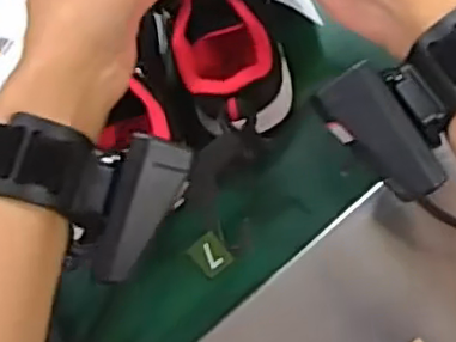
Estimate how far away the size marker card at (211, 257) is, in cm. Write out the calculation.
Edge pixels: (198, 238), (224, 270)
Real size ≈ 2.3 cm
Size in pixels = √((224 − 198)² + (270 − 238)²) = 41 px
Focal length ≈ 760 px
Distance from the camera = focal length × real size ÷ size in pixels = 760 × 2.3 ÷ 41 = 42.6 cm
